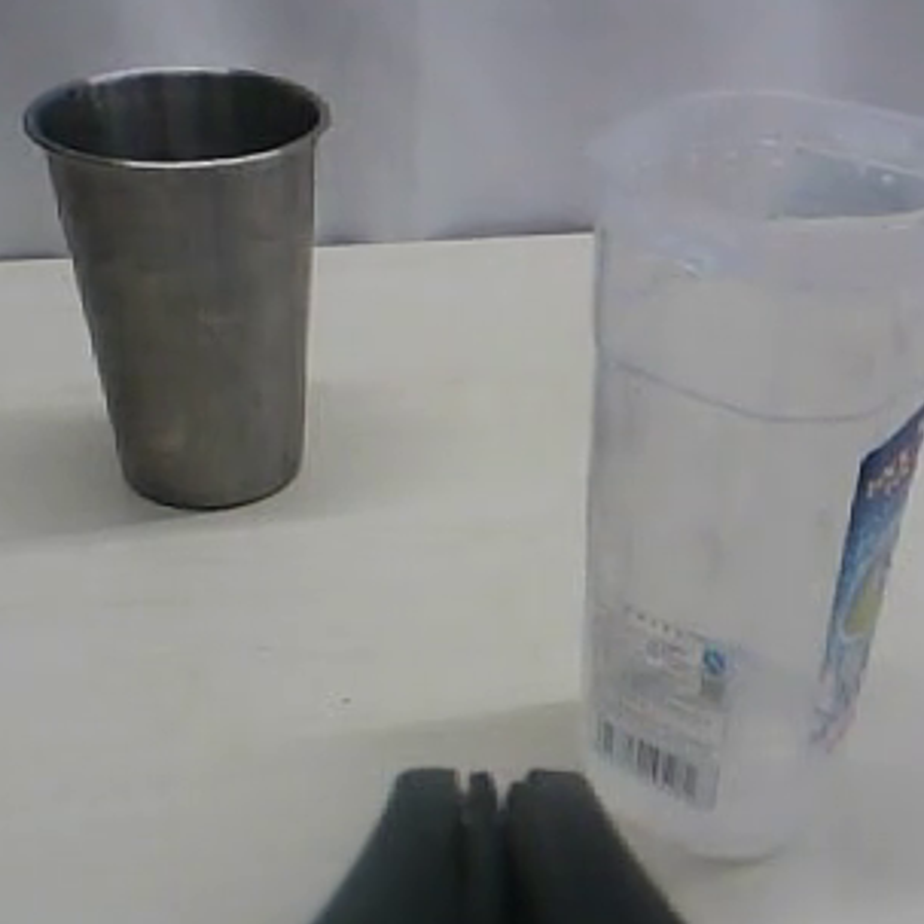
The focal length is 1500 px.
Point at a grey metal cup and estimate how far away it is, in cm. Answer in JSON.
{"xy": [178, 169], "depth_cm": 41.5}
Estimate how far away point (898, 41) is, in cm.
68.6
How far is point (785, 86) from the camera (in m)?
0.69
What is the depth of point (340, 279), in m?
0.65
